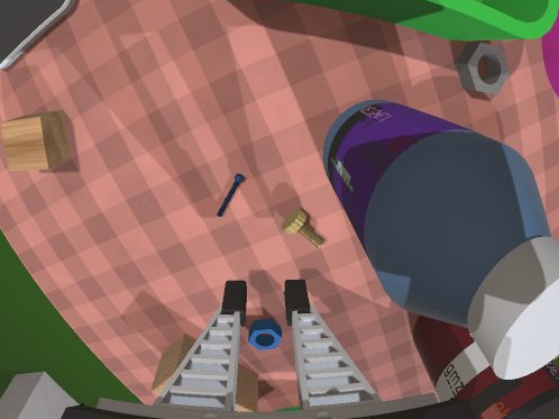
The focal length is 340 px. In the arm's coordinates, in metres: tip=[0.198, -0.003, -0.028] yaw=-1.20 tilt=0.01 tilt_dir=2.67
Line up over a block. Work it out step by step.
Block: at (35, 140)
Going straight down, the gripper lands at: (265, 258)
Error right in the picture ≈ -0.117 m
Error up in the picture ≈ 0.080 m
Picture right, in the arm's axes = (cos(yaw), sin(yaw)) = (cos(-1.20), sin(-1.20)) = (0.362, -0.932)
Picture up, in the arm's axes = (-sin(yaw), cos(yaw)) = (0.932, 0.362)
Move = error right * picture right + error up * picture up = -0.117 * (0.362, -0.932) + 0.080 * (0.932, 0.362) = (0.032, 0.138) m
Goal = tip + move = (0.198, -0.003) + (0.032, 0.138) = (0.230, 0.135) m
Distance to move = sqrt(0.032^2 + 0.138^2) = 0.142 m
Lined up to begin with (within 0.02 m)? 0.142 >= 0.02, so no
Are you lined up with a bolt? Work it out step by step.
Bolt: at (298, 225)
Going straight down, the gripper lands at: (265, 258)
Error right in the picture ≈ 0.018 m
Error up in the picture ≈ 0.029 m
Picture right, in the arm's axes = (cos(yaw), sin(yaw)) = (cos(-1.20), sin(-1.20)) = (0.362, -0.932)
Picture up, in the arm's axes = (-sin(yaw), cos(yaw)) = (0.932, 0.362)
Move = error right * picture right + error up * picture up = 0.018 * (0.362, -0.932) + 0.029 * (0.932, 0.362) = (0.034, -0.006) m
Goal = tip + move = (0.198, -0.003) + (0.034, -0.006) = (0.232, -0.009) m
Distance to move = sqrt(0.034^2 + (-0.006)^2) = 0.035 m
Lined up (within 0.02 m)? 0.035 >= 0.02, so no
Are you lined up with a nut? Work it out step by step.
Nut: at (265, 339)
Going straight down, the gripper lands at: (265, 258)
Error right in the picture ≈ 0.000 m
Error up in the picture ≈ -0.064 m
Picture right, in the arm's axes = (cos(yaw), sin(yaw)) = (cos(-1.20), sin(-1.20)) = (0.362, -0.932)
Picture up, in the arm's axes = (-sin(yaw), cos(yaw)) = (0.932, 0.362)
Move = error right * picture right + error up * picture up = 0.000 * (0.362, -0.932) + (-0.064) * (0.932, 0.362) = (-0.060, -0.023) m
Goal = tip + move = (0.198, -0.003) + (-0.060, -0.023) = (0.138, -0.026) m
Distance to move = sqrt((-0.060)^2 + (-0.023)^2) = 0.064 m
Lined up (within 0.02 m)? 0.064 >= 0.02, so no
